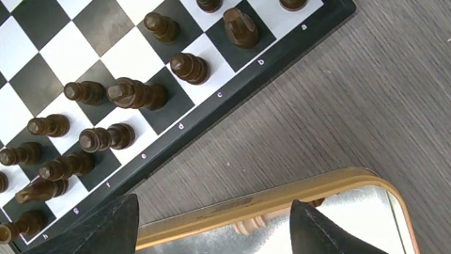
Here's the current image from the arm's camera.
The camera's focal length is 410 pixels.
Pushing it toward the image centre, which direction does the board seen at column 10, row 19 go: left or right?
Answer: right
Were the board seen at column 10, row 19 exchanged with an item placed at the very middle of the picture, in which direction, right or left, would the board seen at column 10, row 19 be carried?
Answer: right
